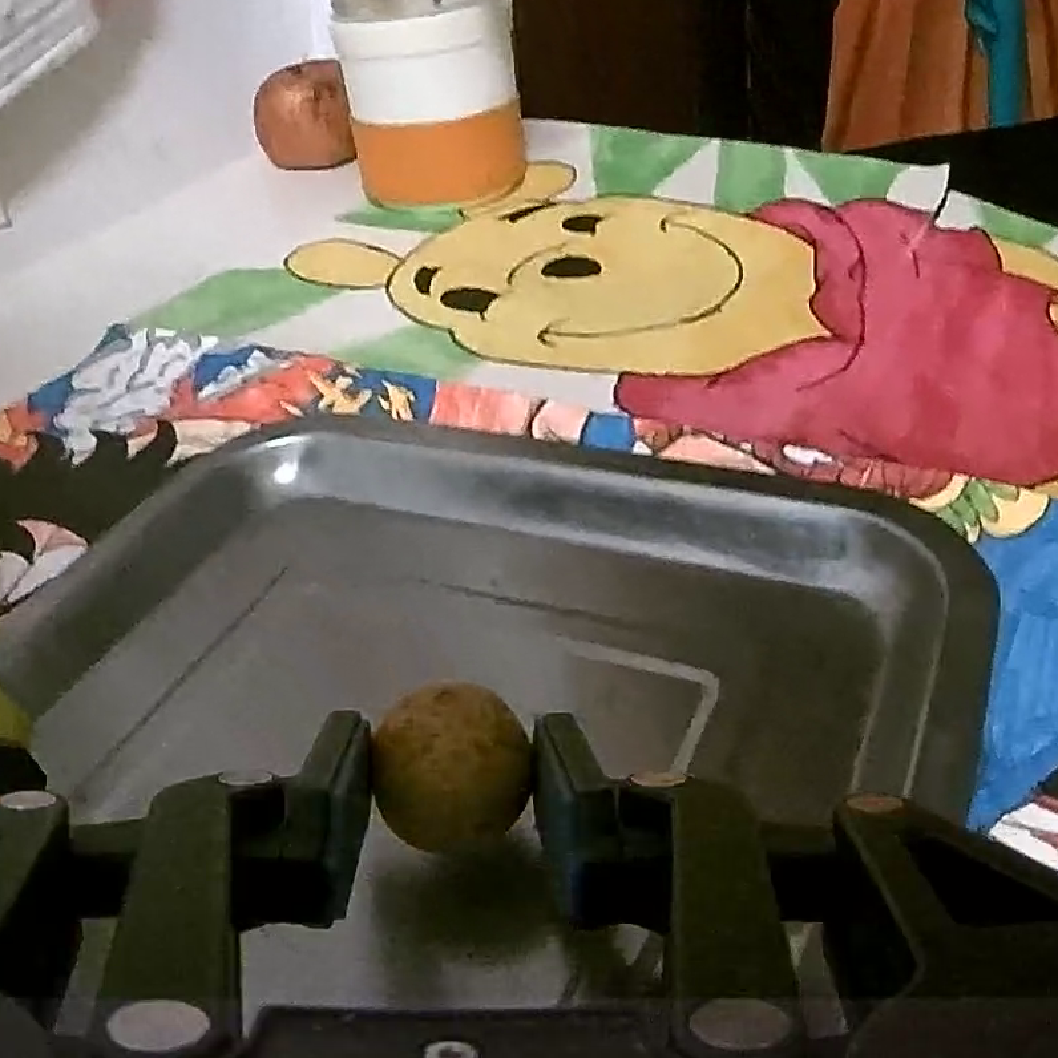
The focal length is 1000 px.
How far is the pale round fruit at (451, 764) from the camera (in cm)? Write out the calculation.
Real size ≈ 2.4 cm
Endpoints: (449, 683), (455, 849)
Size in pixels = √((455 − 449)² + (849 − 683)²) = 166 px
Distance = focal length × real size / size in pixels = 1000 × 2.4 / 166 = 14.5 cm
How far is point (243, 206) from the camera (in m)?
0.483
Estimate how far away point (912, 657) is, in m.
0.177
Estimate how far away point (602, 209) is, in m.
0.421
